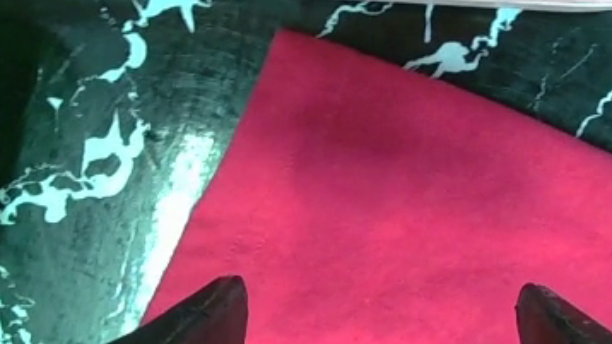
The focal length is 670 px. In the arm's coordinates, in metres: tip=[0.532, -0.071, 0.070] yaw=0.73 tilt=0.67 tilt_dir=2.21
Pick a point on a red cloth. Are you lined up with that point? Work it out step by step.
Red cloth: pixel (387, 207)
Spot straight below the gripper: (369, 221)
Error right in the picture ≈ 0.005 m
Error up in the picture ≈ 0.003 m
Picture right, in the arm's axes = (cos(yaw), sin(yaw)) = (cos(0.73), sin(0.73)) = (0.745, 0.667)
Picture up, in the arm's axes = (-sin(yaw), cos(yaw)) = (-0.667, 0.745)
Move = error right · picture right + error up · picture up = 0.005 · (0.745, 0.667) + 0.003 · (-0.667, 0.745) = (0.002, 0.006) m
New position = tip + move = (0.532, -0.071) + (0.002, 0.006) = (0.534, -0.065) m
Length of the move = √(0.002² + 0.006²) = 0.006 m
Lined up (within 0.02 m)? 0.006 < 0.02, so yes
